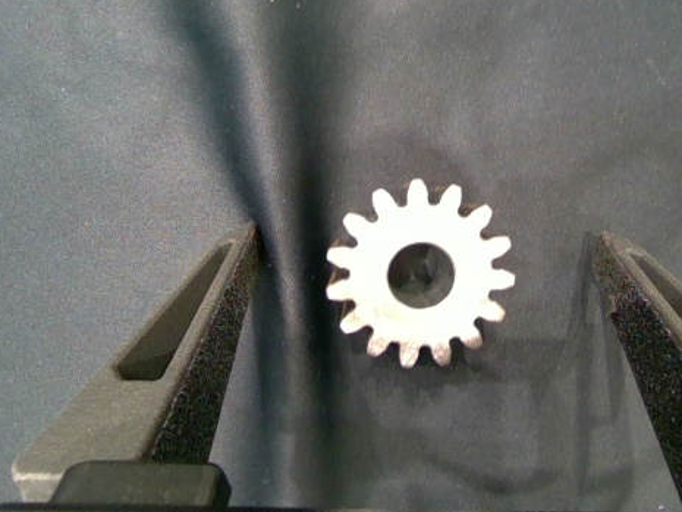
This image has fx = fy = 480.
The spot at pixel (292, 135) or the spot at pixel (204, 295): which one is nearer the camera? the spot at pixel (204, 295)
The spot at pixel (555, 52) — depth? 12.0 centimeters
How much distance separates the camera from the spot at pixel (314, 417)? 13.7 centimeters
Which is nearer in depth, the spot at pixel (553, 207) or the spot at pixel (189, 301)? the spot at pixel (189, 301)
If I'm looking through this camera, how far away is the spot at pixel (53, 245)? 13.3 centimeters
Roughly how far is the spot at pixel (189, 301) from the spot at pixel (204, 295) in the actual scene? 0.3 centimeters
